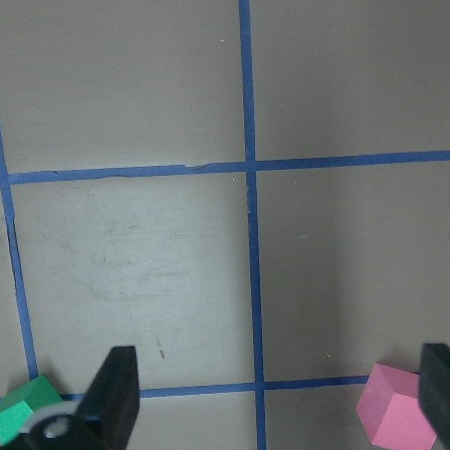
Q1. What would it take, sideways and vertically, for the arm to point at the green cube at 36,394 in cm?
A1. left by 22.8 and down by 18.1

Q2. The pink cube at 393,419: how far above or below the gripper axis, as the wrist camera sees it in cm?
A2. down by 19.5

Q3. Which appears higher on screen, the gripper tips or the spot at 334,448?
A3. the gripper tips

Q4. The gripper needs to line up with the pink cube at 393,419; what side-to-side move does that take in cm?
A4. right by 12.8

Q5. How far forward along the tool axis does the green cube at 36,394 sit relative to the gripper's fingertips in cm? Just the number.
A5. 28.1

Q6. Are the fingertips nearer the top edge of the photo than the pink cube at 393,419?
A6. yes

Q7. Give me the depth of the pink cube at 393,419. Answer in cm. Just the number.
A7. 45.7

